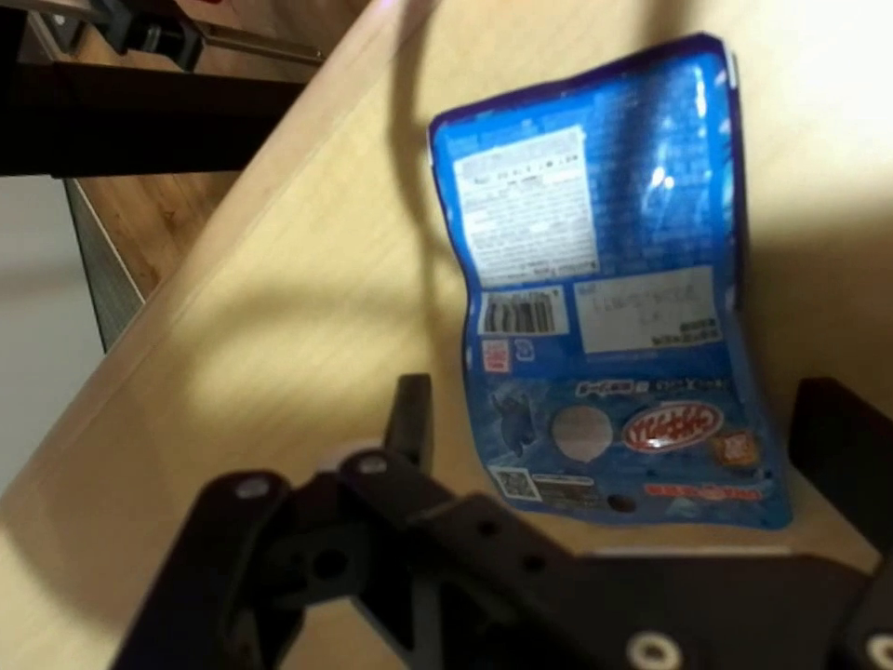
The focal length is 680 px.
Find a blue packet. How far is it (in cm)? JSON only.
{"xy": [606, 363], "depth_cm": 17.3}
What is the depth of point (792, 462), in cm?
16.4
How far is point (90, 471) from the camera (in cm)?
36.6
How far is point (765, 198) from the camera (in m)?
0.160
